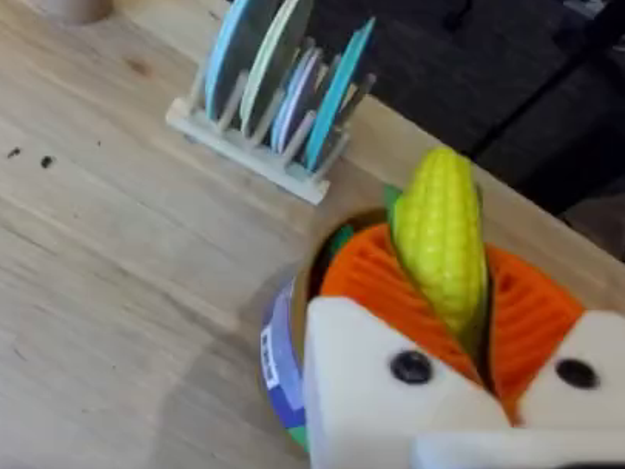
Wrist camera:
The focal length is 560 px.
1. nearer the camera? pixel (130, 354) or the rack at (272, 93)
pixel (130, 354)
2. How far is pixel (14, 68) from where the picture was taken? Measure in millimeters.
371 mm
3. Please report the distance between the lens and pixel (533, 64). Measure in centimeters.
247.9 cm
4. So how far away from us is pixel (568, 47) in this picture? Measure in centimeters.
269.3 cm
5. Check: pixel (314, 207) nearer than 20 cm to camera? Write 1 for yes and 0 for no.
0
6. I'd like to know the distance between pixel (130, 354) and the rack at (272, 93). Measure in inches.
7.2 in
